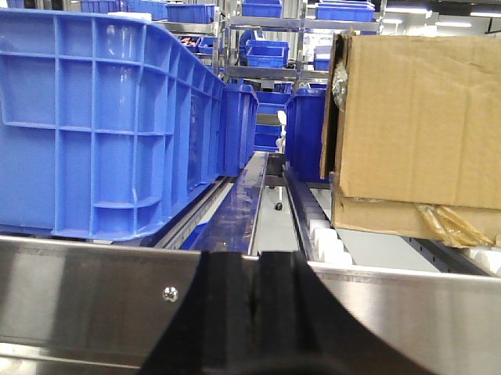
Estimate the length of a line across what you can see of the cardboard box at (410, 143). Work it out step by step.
Real size: about 19.2 cm
Edges: (410, 236), (412, 37)
Apparent size = sqrt((412 - 410)^2 + (236 - 37)^2) = 199 px
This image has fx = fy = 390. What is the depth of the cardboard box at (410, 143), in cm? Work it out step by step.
Distance from the camera = focal length * real size / apparent size = 390 * 19.2 / 199 = 37.6 cm
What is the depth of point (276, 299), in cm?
9.1
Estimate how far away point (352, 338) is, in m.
0.073
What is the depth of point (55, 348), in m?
0.239
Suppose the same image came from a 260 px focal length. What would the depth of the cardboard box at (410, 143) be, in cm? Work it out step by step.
Distance from the camera = focal length * real size / apparent size = 260 * 19.2 / 199 = 25.1 cm
